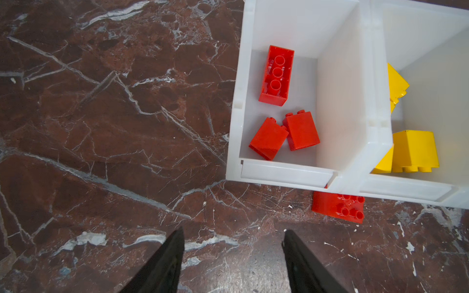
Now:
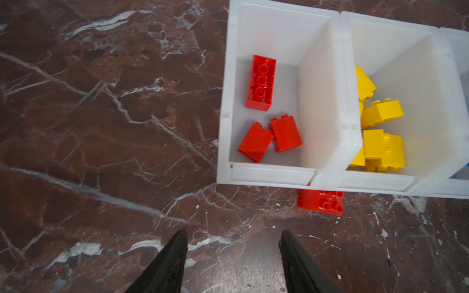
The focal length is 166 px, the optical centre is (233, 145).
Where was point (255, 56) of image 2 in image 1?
[271, 47]
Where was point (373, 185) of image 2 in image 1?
[400, 191]
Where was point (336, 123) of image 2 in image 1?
[361, 119]
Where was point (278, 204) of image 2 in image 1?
[290, 206]
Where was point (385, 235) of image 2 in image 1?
[411, 249]
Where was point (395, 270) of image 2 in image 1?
[422, 289]
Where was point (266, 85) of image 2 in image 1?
[283, 77]
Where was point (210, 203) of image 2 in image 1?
[218, 200]
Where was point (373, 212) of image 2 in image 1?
[397, 222]
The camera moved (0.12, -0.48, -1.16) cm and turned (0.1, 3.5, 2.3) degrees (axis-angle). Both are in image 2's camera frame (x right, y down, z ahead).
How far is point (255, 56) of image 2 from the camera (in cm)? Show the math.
In image 1: (271, 47)
Lens distortion: small, but non-square pixels can throw off triangulation
Depth ≈ 22.1 cm
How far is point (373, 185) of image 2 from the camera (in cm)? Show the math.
In image 1: (400, 191)
Lens distortion: small
With the camera's turn undone = (400, 191) rotated by (-0.1, -3.5, -2.3) degrees = (382, 183)
Disparity in x = 382 - 373 = 9 px, too small to triangulate
Depth ≈ 19.1 cm
